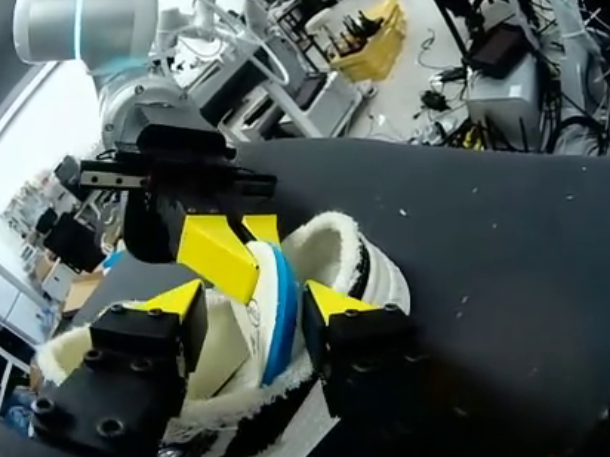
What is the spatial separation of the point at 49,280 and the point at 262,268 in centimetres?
409.0

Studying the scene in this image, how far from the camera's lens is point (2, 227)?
311.8 cm

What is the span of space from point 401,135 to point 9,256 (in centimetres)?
511.1

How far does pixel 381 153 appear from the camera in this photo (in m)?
0.239

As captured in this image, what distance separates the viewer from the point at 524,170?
0.468 ft

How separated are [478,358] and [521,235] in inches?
2.40

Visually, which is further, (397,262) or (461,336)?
(397,262)

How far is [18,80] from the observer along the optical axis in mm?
2532

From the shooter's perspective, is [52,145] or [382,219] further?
[52,145]

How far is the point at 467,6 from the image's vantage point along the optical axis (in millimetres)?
1200

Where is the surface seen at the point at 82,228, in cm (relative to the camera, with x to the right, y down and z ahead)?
(-246.8, 10.4, 288.1)

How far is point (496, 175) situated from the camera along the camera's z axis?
0.156m

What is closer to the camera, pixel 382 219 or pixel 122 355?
pixel 122 355

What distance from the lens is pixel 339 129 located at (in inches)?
69.10

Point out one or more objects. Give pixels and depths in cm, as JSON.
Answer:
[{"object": "insole", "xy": [276, 314], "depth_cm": 10.9}]

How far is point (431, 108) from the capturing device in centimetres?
142.5

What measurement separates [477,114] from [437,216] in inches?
34.13

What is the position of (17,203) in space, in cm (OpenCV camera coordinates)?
(-423.8, -14.3, 320.2)
